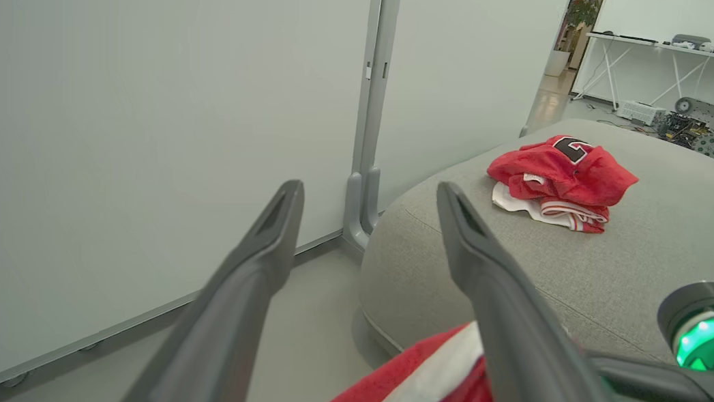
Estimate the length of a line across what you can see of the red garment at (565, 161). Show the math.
True size: about 8.8 cm
Edge pixels: (558, 197), (570, 136)
Size in the image = sqrt((570 - 558)^2 + (197 - 136)^2) = 62 px
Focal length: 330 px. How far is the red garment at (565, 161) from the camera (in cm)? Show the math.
Distance = focal length * true size / size in the image = 330 * 8.8 / 62 = 46.8 cm
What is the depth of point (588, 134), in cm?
92.5
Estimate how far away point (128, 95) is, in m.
0.42
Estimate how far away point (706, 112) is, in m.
2.40
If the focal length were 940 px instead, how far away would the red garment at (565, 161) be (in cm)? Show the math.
Distance = focal length * true size / size in the image = 940 * 8.8 / 62 = 133.4 cm
